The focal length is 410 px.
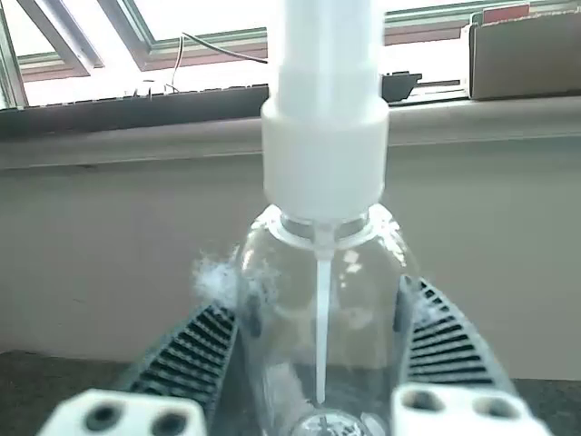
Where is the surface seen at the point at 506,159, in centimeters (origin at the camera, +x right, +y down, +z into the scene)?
(17.0, -4.6, 32.3)

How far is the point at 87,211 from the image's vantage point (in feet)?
1.36

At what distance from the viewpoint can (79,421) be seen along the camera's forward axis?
0.07 m

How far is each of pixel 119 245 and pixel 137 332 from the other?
0.343 feet

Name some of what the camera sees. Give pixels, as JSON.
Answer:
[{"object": "clear plastic bottle", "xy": [308, 262]}]

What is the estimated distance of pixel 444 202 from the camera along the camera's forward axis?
344mm

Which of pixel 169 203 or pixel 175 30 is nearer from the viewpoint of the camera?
pixel 169 203

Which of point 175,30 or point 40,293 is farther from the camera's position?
point 175,30

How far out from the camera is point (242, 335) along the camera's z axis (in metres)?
0.09

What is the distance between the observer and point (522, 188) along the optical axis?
32.9 centimetres

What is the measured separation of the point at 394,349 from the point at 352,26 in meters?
0.07

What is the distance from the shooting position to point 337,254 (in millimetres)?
78

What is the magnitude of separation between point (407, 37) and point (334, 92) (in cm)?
65.7

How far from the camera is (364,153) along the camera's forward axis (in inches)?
2.66

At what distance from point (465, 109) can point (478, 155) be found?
0.160 feet

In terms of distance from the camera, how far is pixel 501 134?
29.6 cm

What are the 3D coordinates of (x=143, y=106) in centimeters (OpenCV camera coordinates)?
(-12.4, -9.4, 35.1)

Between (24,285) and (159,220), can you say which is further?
(24,285)
